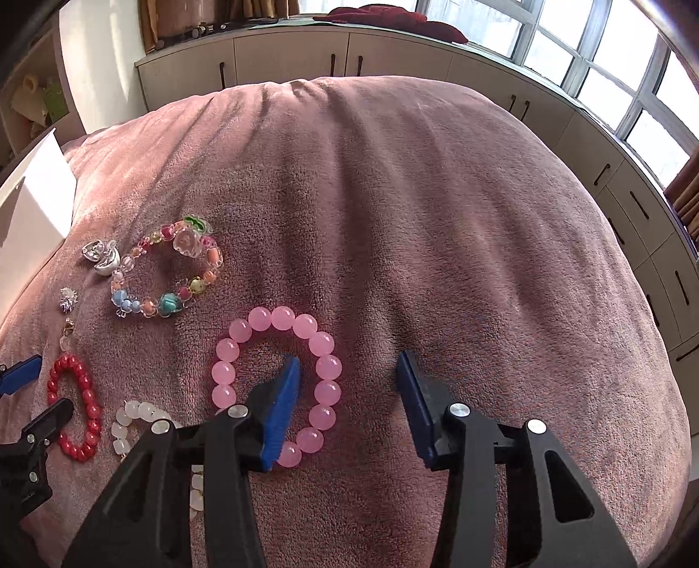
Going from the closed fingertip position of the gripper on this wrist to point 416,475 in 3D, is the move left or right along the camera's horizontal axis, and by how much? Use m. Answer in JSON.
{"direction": "right", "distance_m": 0.027}

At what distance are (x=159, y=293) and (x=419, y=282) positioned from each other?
0.147 meters

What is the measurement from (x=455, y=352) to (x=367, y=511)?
0.083m

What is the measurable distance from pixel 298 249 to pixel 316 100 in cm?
21.8

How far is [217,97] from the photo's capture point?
0.929ft

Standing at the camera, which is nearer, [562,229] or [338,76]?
[562,229]

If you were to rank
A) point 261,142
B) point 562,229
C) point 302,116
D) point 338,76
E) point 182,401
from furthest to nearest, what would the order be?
1. point 338,76
2. point 302,116
3. point 261,142
4. point 562,229
5. point 182,401

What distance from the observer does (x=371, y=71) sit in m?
0.651

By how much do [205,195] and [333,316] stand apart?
0.128 m

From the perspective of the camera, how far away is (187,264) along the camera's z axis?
13.7cm

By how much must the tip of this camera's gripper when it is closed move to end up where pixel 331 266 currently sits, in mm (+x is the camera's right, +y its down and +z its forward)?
(-10, -49, 12)

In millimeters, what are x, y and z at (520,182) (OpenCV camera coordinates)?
(145, -91, 181)

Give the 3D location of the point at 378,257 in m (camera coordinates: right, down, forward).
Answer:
(0.016, -0.018, 0.143)

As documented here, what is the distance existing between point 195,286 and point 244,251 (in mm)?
35

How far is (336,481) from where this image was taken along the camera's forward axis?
92 mm

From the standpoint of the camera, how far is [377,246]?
0.481ft

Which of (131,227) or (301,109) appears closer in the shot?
(131,227)

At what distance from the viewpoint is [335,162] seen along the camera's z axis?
0.180m

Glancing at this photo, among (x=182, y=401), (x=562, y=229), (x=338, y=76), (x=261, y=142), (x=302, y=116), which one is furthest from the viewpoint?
(x=338, y=76)

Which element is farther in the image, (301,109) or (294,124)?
(301,109)

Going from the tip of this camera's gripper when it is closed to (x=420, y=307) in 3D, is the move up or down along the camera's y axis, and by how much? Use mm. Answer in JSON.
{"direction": "up", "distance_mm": 28}

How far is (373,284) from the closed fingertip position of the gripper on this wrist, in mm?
42

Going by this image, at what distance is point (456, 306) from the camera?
129 millimetres

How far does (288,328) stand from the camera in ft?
0.418

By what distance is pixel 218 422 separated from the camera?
6.8cm

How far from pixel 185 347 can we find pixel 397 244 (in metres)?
0.128

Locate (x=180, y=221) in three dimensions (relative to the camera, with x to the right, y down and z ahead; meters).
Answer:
(-0.105, -0.043, 0.140)
